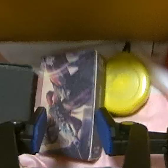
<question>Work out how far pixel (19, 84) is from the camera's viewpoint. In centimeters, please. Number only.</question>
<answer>17.6</answer>
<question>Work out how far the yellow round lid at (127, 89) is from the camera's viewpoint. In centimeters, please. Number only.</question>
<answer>18.1</answer>
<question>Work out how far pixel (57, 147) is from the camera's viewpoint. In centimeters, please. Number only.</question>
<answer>17.4</answer>
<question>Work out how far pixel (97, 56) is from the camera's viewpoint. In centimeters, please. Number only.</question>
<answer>17.2</answer>
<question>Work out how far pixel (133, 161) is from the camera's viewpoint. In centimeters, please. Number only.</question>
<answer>7.0</answer>
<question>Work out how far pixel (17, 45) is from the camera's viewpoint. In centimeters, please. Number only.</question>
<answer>22.4</answer>
